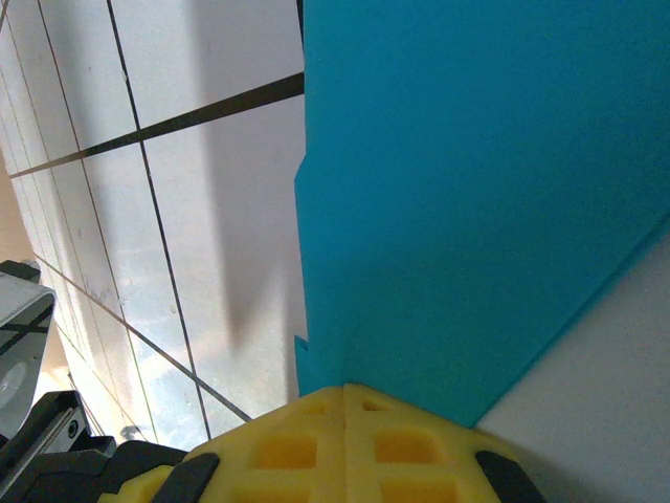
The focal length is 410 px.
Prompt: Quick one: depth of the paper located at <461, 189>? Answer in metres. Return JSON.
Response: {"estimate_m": 0.060}

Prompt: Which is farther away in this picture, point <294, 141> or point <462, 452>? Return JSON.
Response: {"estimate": "point <294, 141>"}

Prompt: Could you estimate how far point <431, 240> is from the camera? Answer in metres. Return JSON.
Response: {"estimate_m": 0.066}

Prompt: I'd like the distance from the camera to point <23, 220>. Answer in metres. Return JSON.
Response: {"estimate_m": 0.544}

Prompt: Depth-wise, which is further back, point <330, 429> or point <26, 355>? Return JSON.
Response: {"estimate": "point <26, 355>"}

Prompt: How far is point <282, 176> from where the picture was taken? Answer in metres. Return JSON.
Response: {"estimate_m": 0.092}

